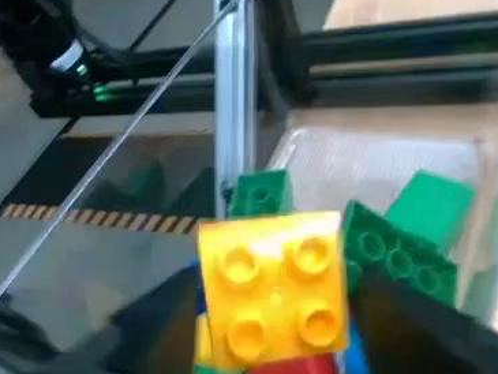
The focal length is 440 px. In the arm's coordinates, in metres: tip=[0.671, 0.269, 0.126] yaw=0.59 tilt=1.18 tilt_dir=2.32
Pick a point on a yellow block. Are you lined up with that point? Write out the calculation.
Yellow block: pixel (272, 291)
Spot straight below the gripper: (282, 282)
Gap right in the image ~ -0.001 m
Gap up in the image ~ -0.007 m
Image right, in the arm's axes = (cos(yaw), sin(yaw)) = (cos(0.59), sin(0.59)) = (0.831, 0.556)
Image up, in the arm's axes = (-sin(yaw), cos(yaw)) = (-0.556, 0.831)
Move = gap right * image right + gap up * image up = -0.001 * (0.831, 0.556) + (-0.007) * (-0.556, 0.831) = (0.003, -0.006) m
Target = tip + move = (0.671, 0.269) + (0.003, -0.006) = (0.674, 0.263) m
Length of the move = sqrt(0.003**2 + (-0.006)**2) = 0.007 m
Lined up (within 0.02 m)? 0.007 < 0.02, so yes
